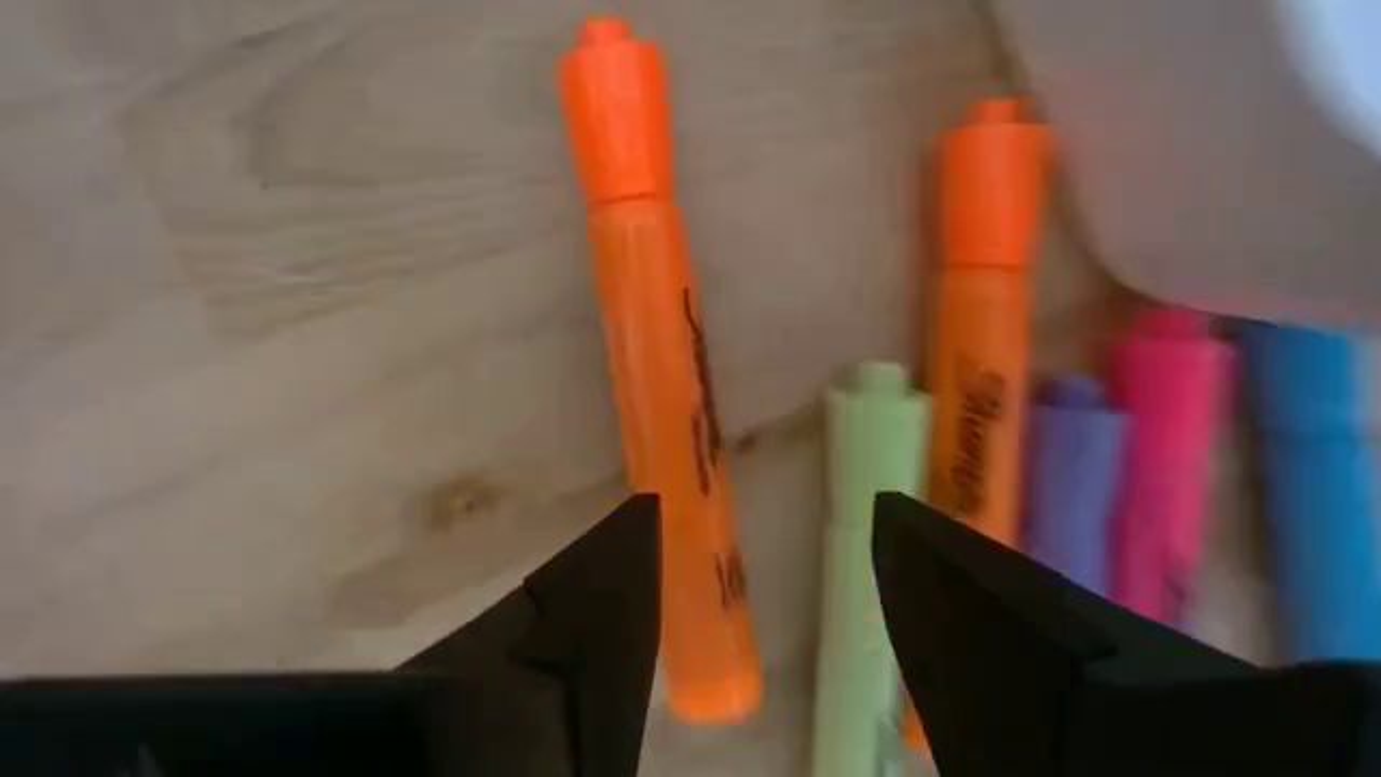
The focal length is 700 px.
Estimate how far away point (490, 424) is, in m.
0.136
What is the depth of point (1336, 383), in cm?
13.4
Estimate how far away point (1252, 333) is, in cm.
14.0
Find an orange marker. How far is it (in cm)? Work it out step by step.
Pixel: (611, 72)
Endpoints: (614, 379), (707, 363)
Span in the image = √((707 - 614)² + (379 - 363)²) = 94 px
Physical span ≈ 1.6 cm
Distance from the camera = focal length · physical span / span in the image = 700 · 1.6 / 94 = 11.9 cm
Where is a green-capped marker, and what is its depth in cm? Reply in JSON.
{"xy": [874, 409], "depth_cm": 12.4}
